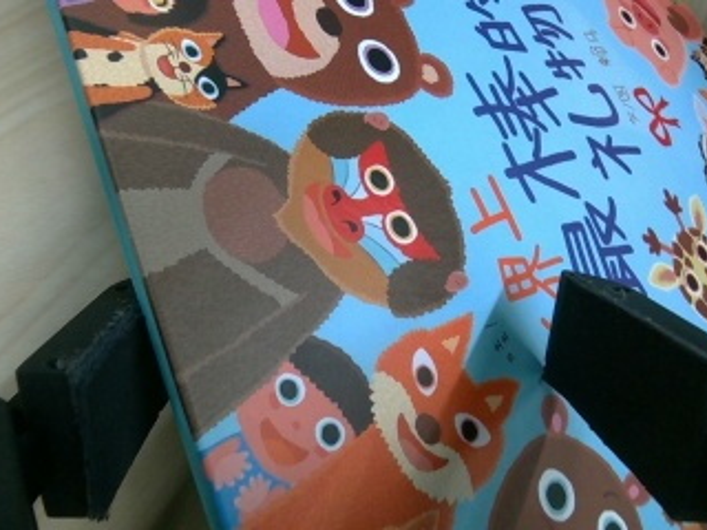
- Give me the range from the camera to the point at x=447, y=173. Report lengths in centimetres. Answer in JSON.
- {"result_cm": 10.6}
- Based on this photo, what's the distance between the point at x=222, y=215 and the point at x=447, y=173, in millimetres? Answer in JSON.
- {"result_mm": 51}
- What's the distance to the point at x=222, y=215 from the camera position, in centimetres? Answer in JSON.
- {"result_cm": 8.0}
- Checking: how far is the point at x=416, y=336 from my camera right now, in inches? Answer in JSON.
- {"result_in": 3.5}
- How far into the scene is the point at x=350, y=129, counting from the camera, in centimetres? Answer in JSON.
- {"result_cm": 9.9}
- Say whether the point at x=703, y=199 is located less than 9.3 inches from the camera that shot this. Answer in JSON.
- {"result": true}
